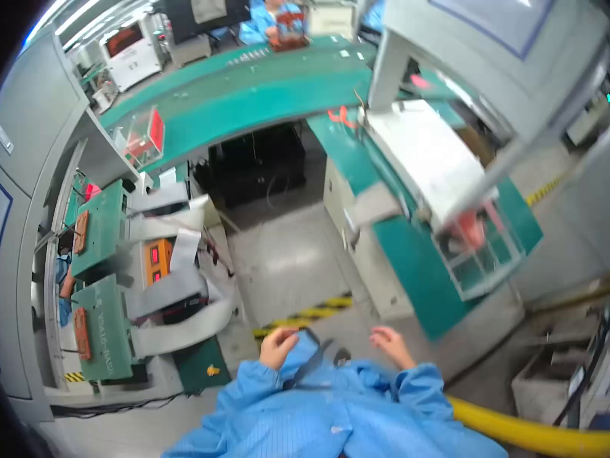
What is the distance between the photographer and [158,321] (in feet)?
1.93

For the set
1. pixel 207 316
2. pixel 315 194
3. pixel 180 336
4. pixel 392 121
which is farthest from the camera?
pixel 315 194

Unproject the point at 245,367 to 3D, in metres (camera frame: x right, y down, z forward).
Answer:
(-0.116, 0.254, 0.369)

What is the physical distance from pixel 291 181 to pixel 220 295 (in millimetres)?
1009

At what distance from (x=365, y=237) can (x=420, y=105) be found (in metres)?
0.73

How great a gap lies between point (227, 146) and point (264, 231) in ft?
2.08

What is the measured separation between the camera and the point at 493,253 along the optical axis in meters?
0.66

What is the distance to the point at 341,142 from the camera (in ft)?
3.03

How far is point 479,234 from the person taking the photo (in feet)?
2.04

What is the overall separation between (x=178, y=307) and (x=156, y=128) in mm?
801

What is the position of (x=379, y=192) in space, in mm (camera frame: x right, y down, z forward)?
(263, -132, 791)

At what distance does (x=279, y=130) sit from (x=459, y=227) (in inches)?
49.21

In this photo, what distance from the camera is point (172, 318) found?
1.991ft

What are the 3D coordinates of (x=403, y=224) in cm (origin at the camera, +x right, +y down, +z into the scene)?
(33.6, -1.9, 74.7)

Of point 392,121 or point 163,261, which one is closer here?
point 163,261

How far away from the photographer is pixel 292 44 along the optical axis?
122.4cm

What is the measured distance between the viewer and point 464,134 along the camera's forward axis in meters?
0.84

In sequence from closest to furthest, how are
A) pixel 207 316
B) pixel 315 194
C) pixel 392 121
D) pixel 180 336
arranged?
pixel 180 336, pixel 207 316, pixel 392 121, pixel 315 194

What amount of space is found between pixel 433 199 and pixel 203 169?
4.872 feet

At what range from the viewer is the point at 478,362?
96.4cm

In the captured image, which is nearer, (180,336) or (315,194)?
(180,336)

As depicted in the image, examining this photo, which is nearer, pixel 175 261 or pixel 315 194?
pixel 175 261

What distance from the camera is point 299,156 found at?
151.7 centimetres
